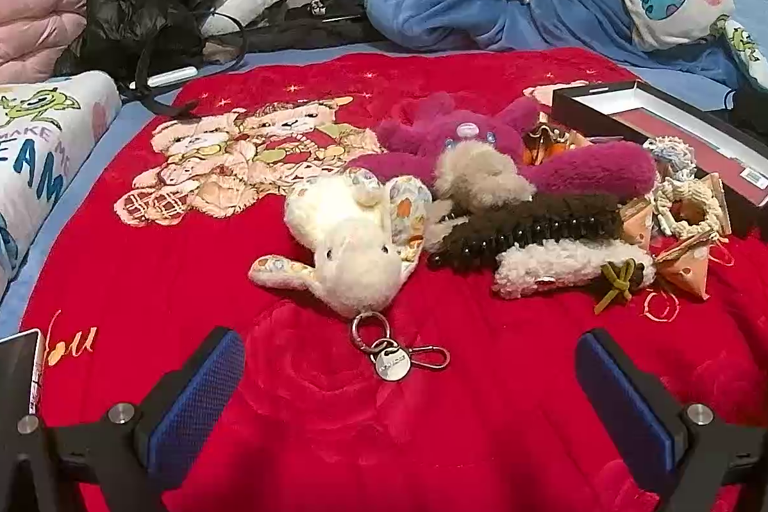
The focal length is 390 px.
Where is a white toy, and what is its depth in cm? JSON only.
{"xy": [363, 228], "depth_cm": 22.5}
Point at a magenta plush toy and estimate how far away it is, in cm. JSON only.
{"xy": [619, 170], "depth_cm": 26.2}
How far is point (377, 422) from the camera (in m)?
0.17
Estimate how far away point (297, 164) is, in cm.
38.7
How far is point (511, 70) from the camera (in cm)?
69.2
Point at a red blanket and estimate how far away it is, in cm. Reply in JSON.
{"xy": [477, 482], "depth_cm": 14.9}
